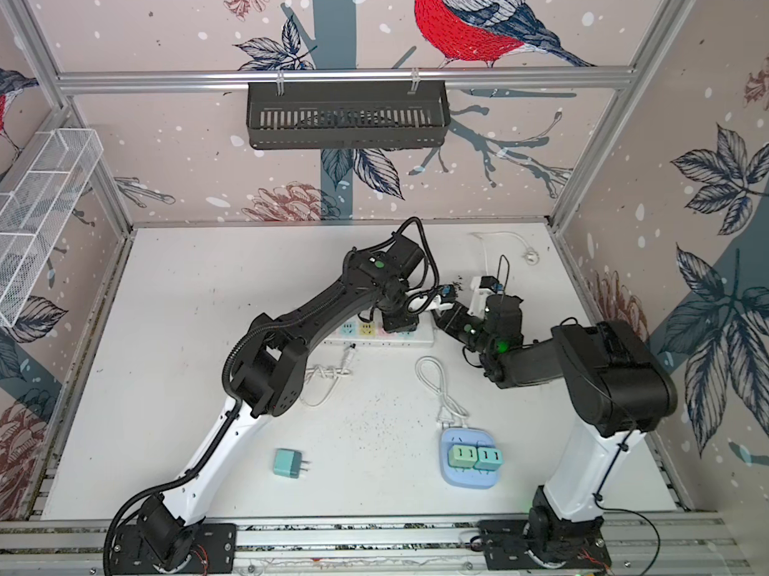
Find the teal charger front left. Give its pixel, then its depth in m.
(287, 463), 0.818 m
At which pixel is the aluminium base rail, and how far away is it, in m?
(444, 549), 0.758 m
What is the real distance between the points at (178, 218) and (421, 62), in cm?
73.9
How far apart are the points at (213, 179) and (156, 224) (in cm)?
23.0
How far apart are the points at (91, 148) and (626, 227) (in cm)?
112.3
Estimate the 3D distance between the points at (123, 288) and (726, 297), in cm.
120.0
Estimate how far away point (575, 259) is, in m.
1.196
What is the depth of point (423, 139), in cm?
92.9
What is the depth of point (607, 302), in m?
1.062
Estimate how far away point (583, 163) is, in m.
1.113
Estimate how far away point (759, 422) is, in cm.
68.5
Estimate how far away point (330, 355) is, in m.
0.981
